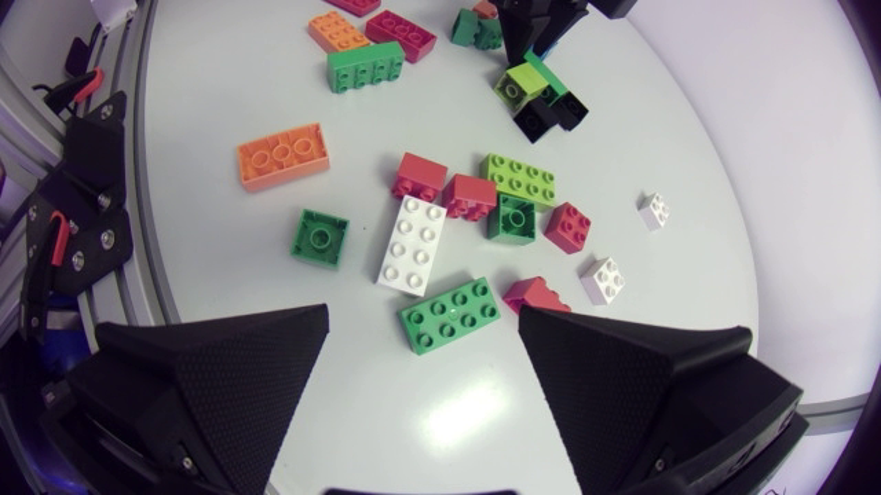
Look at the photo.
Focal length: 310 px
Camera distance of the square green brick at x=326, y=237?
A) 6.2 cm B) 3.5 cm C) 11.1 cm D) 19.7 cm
D
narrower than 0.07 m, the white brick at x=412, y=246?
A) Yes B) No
A
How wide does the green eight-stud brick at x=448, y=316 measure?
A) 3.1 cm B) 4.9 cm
A
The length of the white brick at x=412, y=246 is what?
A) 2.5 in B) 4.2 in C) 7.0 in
A
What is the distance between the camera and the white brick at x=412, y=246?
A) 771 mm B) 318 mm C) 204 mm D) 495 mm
C
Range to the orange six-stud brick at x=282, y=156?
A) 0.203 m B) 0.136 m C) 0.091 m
A
